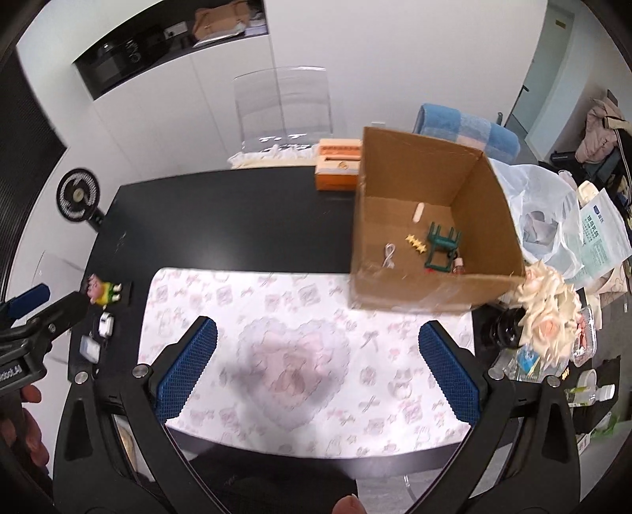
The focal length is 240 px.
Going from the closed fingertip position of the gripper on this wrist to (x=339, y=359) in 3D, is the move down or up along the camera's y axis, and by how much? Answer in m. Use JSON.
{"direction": "down", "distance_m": 0.177}

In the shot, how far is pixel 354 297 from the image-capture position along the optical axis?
41.1 centimetres

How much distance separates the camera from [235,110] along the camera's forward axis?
117.4 centimetres

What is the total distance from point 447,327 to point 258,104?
4.276ft

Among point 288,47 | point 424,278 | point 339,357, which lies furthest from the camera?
point 288,47

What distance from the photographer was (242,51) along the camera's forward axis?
2.765ft

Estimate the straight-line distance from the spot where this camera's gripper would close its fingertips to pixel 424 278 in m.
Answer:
0.210

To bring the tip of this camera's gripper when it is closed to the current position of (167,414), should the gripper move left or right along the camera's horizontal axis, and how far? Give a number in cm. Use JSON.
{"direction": "left", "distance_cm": 5.4}

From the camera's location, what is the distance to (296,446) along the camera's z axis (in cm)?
36.1

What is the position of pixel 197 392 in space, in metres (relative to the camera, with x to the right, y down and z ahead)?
(-0.257, 0.304, 0.412)

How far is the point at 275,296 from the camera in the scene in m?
0.505

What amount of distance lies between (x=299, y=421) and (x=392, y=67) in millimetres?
1424

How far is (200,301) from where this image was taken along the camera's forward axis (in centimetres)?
50.5

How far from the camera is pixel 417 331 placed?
45.4 cm

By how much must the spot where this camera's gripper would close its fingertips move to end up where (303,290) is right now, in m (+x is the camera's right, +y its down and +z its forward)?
(-0.028, 0.047, 0.380)

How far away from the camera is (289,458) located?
348 millimetres

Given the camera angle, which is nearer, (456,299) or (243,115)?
(456,299)

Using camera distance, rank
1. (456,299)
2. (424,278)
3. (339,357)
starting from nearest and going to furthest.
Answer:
(424,278) → (456,299) → (339,357)

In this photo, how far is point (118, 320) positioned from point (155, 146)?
137.2 cm

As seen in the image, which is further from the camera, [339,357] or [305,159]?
[305,159]

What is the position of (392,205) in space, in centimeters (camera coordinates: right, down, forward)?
(18.9, -11.3, 58.0)

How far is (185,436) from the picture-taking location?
36.1cm

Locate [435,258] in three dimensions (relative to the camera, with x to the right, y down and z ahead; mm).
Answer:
(272, 18, 510)

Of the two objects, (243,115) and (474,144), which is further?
(243,115)

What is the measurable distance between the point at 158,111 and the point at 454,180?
1.575 m

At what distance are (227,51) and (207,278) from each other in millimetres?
1092

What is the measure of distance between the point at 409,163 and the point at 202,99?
4.022 feet
